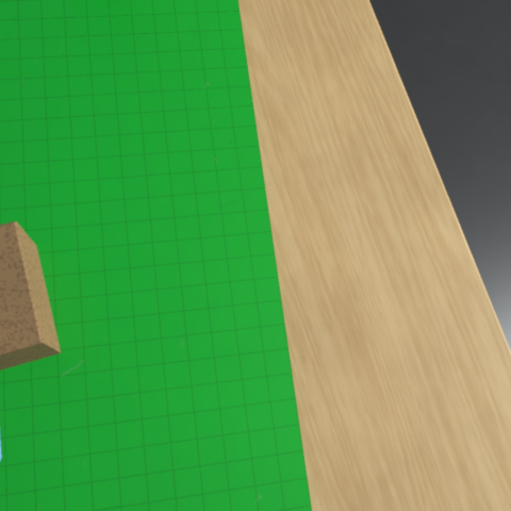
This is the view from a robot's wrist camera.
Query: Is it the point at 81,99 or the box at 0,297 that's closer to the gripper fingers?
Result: The box at 0,297
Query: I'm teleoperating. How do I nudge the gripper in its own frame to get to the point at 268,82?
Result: Right by 0.7 centimetres, up by 9.8 centimetres, forward by 28.2 centimetres
